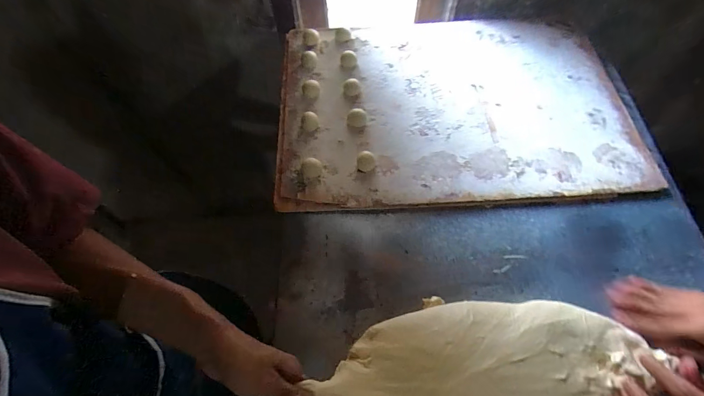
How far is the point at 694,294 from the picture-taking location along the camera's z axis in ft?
1.493

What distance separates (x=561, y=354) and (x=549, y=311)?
53 mm

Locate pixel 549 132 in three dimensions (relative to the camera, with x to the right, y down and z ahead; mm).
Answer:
(341, -112, 605)

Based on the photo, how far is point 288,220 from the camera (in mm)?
553

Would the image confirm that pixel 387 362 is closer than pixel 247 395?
No

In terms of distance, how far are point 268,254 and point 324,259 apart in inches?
3.30

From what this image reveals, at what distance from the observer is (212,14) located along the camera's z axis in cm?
80.3

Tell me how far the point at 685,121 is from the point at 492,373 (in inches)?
51.62

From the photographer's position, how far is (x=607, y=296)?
18.80 inches

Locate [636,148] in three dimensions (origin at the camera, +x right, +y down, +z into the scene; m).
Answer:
(0.477, -0.083, 0.587)

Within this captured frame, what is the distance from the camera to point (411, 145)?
592mm

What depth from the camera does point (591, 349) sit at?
1.384 feet

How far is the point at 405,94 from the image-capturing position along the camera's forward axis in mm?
649

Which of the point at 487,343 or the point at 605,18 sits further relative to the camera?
the point at 605,18

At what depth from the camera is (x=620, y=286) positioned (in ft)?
1.582

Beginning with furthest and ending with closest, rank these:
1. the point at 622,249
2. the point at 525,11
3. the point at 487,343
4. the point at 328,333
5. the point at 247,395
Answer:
the point at 525,11, the point at 622,249, the point at 328,333, the point at 487,343, the point at 247,395

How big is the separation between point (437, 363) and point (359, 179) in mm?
287

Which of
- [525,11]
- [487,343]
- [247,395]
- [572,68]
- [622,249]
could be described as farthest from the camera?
[525,11]

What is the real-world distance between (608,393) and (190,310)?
0.470m

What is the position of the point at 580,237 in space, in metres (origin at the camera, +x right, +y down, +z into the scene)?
(0.341, 0.059, 0.524)

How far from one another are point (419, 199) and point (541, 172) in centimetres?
20.7

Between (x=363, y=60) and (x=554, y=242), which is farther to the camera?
(x=363, y=60)

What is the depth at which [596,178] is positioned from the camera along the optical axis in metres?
0.564
